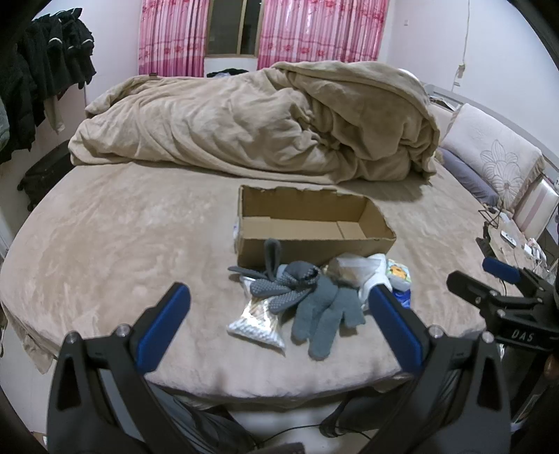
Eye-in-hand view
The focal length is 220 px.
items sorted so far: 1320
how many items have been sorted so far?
1320 items have been sorted so far.
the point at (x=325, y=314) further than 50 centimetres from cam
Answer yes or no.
No.
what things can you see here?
there's a bed with a bunched-up beige cover, an open box, some grey soft items, a few crinkly packages, pillows, pink patterned curtains, dark hanging clothes and black gripper parts with blue pads.
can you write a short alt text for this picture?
an open cardboard box on a bed with a small pile of soft items in front of it, seen between black gripper parts with blue pads.
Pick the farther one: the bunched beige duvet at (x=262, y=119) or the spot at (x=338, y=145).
The spot at (x=338, y=145).
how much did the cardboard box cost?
i can't tell what it cost from a photo.
